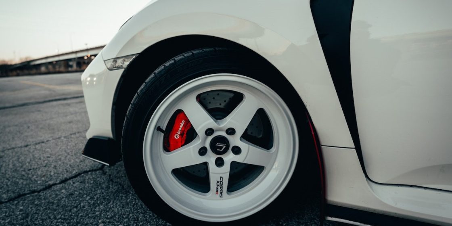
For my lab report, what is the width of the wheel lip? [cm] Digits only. 45.3
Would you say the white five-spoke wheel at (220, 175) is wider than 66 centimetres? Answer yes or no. No.
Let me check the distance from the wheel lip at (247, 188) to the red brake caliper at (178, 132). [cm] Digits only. 27.5
